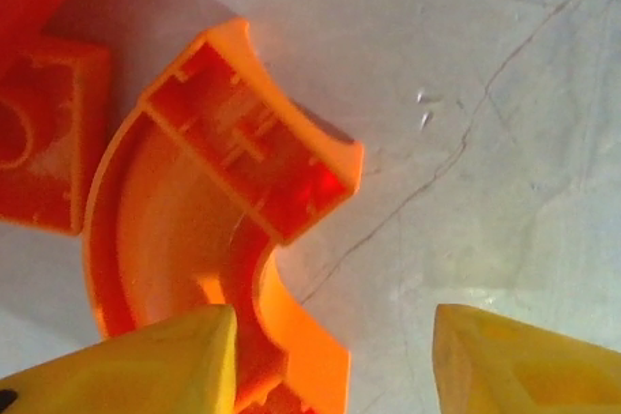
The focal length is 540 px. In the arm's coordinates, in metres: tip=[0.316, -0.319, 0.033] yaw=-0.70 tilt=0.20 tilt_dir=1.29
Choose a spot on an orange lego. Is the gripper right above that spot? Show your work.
Orange lego: at (21, 164)
Going straight down, the gripper lands at: (339, 293)
Gap right in the image ≈ -0.052 m
Gap up in the image ≈ 0.031 m
Image right, in the arm's axes = (cos(yaw), sin(yaw)) = (cos(-0.70), sin(-0.70)) = (0.765, -0.644)
Image up, in the arm's axes = (-sin(yaw), cos(yaw)) = (0.644, 0.765)
Move = gap right · image right + gap up · image up = -0.052 · (0.765, -0.644) + 0.031 · (0.644, 0.765) = (-0.020, 0.057) m
New position = tip + move = (0.316, -0.319) + (-0.020, 0.057) = (0.296, -0.262) m
Distance to move = √((-0.020)² + 0.057²) = 0.060 m
Lined up (within 0.02 m)? 0.060 ≥ 0.02, so no
